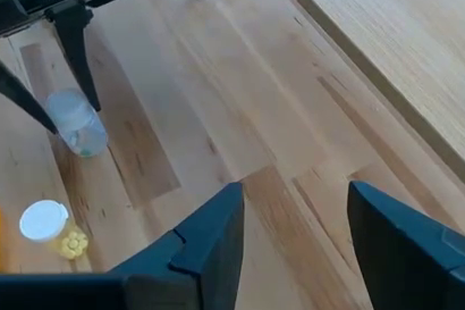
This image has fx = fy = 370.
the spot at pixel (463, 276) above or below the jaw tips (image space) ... below
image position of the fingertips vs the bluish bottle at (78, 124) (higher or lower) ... lower
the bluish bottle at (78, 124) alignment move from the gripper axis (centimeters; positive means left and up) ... +15.8, -3.8
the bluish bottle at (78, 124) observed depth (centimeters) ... 28.5
